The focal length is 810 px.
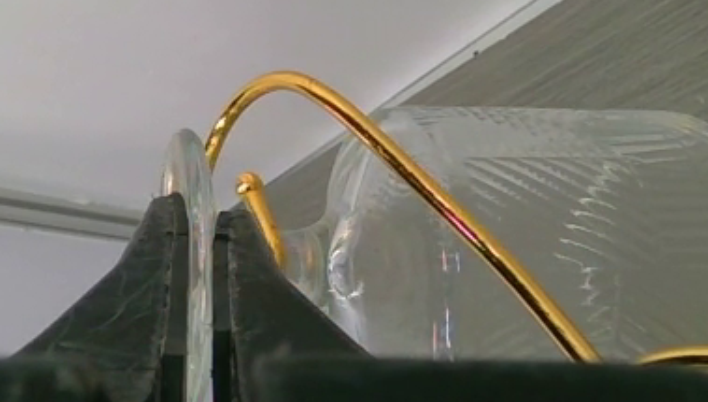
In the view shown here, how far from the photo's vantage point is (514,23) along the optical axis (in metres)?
0.590

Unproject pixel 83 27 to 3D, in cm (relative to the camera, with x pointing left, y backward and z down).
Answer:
(19.6, -55.8, -12.6)

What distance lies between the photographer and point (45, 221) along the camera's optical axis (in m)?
0.828

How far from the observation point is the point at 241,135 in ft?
2.433

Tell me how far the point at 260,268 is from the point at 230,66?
0.537 m

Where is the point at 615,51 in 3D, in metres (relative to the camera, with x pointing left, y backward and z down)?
(-0.157, -0.519, -0.092)

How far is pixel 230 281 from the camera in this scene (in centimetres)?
10.4

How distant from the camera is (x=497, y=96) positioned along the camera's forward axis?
591mm

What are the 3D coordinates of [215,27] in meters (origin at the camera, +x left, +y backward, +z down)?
(0.102, -0.578, -0.127)

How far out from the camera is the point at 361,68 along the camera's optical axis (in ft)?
2.144

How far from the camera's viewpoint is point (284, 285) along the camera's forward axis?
0.347 feet

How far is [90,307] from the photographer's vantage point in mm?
93

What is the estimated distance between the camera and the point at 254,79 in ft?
2.078
